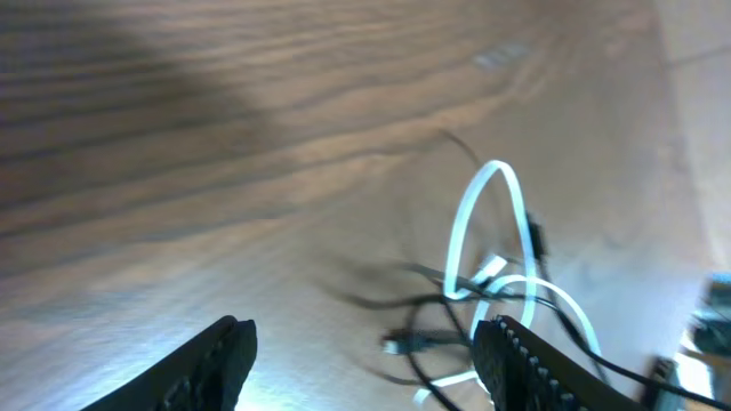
Find which of the spot at (468, 135) and the spot at (390, 87) lies farther from the camera. Answer in a sentence.
=> For the spot at (468, 135) versus the spot at (390, 87), the deeper object is the spot at (468, 135).
Depth check: is the spot at (106, 94) in front of the spot at (649, 57) from the camera's point of view?
=> yes
i need the depth for the spot at (329, 74)
Roughly is fine. Answer in a sentence.
=> Relative to the camera, the spot at (329, 74) sits at a depth of 21 cm.
Give me the range from the camera to the spot at (166, 194). Roughly is fine. Answer in a sentence.
=> The camera is separated from the spot at (166, 194) by 16 cm.
Distance of the spot at (130, 300) from the lens? Roughly is fine. Answer in a sentence.
=> From the lens, the spot at (130, 300) is about 15 cm away.
how far away is the spot at (649, 57) from the spot at (130, 300)
Roughly is fine. Answer in a sentence.
=> Between the spot at (130, 300) and the spot at (649, 57), the distance is 75 cm.
Tell me how far it is between the spot at (166, 194) and the spot at (390, 87). Roughly is fine. Answer in a sentence.
=> The real-world distance between the spot at (166, 194) and the spot at (390, 87) is approximately 15 cm.
